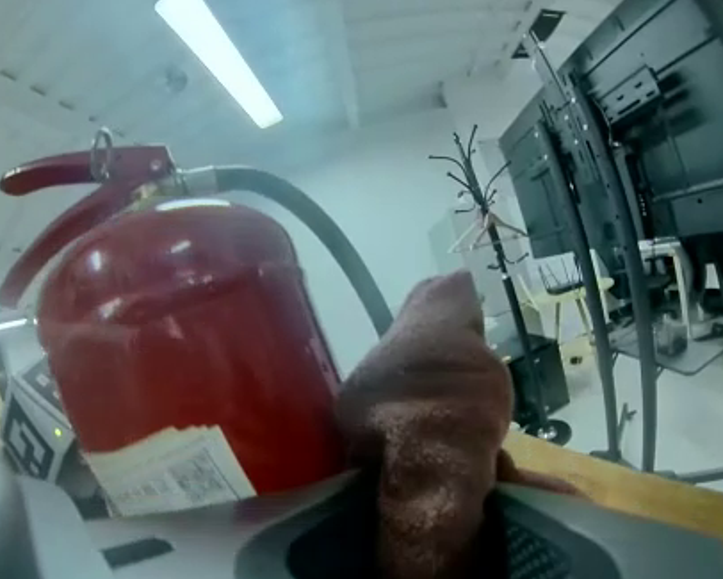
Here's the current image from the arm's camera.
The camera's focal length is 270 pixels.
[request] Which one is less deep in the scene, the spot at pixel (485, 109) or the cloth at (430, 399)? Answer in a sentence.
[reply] The nearer one is the cloth at (430, 399).
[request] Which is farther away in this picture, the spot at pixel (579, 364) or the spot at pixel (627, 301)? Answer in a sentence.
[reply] That's the spot at pixel (627, 301).
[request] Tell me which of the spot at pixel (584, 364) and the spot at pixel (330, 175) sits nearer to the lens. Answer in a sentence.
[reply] The spot at pixel (584, 364) is closer.
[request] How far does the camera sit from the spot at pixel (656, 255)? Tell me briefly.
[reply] 1.66m.
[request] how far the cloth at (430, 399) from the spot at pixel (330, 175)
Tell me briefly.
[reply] Somewhere around 2.69m.
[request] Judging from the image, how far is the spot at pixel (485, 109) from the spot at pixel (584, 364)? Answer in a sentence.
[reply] It comes to 2.53m.
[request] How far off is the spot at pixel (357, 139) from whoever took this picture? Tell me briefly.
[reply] Close to 2.50m.
